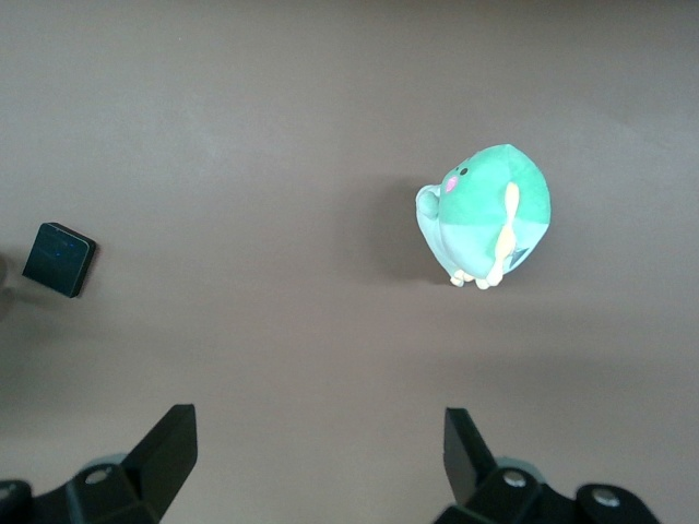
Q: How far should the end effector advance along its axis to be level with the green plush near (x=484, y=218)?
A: Approx. 0.229 meters.
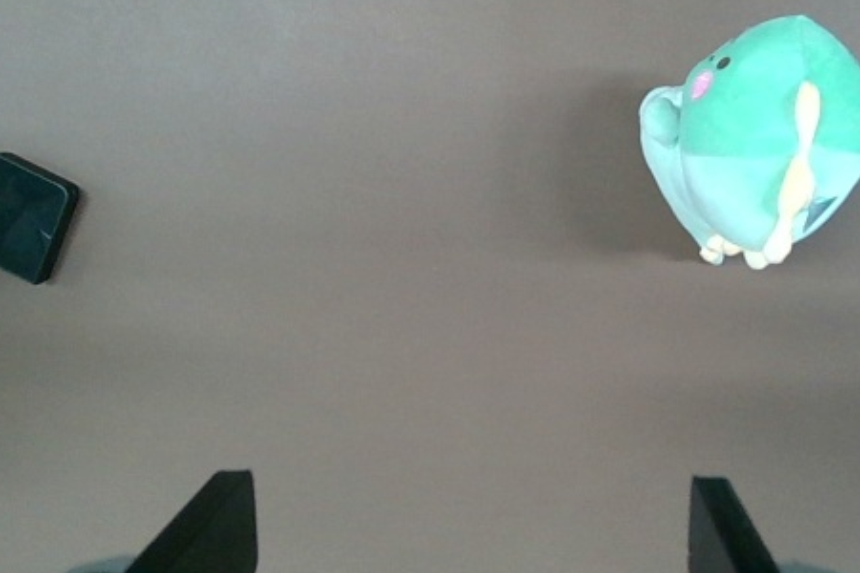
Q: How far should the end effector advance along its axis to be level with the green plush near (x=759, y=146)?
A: Approx. 0.228 meters.
